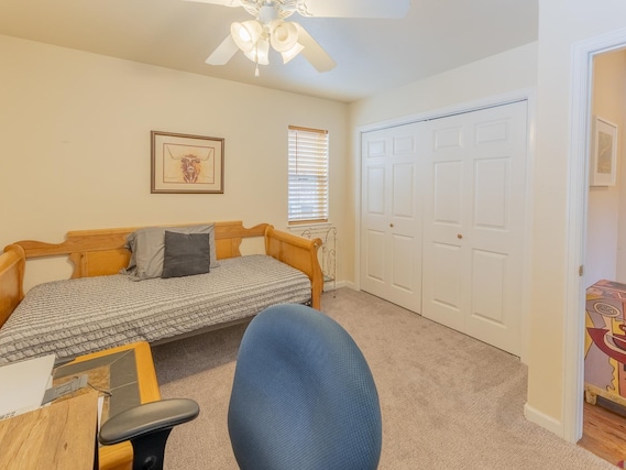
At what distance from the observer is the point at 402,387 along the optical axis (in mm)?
2134

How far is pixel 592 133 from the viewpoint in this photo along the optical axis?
79.9 inches

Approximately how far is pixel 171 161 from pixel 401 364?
8.48 ft

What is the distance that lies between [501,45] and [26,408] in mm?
3269

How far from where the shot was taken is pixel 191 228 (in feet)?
9.62

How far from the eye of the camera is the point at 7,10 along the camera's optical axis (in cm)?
197

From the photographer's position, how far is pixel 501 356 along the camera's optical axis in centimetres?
254

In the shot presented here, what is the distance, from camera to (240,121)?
10.9 feet

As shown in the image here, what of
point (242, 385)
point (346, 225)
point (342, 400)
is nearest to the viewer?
point (342, 400)

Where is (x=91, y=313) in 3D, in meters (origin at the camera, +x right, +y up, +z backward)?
(-1.29, -0.45, -1.90)

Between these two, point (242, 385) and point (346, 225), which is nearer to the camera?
point (242, 385)

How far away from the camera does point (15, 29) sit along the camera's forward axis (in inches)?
86.4

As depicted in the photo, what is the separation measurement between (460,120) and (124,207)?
9.83 ft

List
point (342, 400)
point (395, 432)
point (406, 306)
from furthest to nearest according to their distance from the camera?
point (406, 306)
point (395, 432)
point (342, 400)

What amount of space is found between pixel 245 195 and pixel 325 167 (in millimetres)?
1079

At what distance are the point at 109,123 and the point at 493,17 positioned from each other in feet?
9.47

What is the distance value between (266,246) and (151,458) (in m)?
2.67

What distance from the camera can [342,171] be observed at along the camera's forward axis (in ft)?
13.5

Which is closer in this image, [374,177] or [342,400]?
[342,400]

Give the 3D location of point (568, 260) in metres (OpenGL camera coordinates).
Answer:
(1.26, -0.12, -1.62)

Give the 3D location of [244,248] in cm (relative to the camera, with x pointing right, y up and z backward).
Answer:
(-72, -14, -345)

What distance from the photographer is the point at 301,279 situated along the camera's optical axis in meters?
2.69
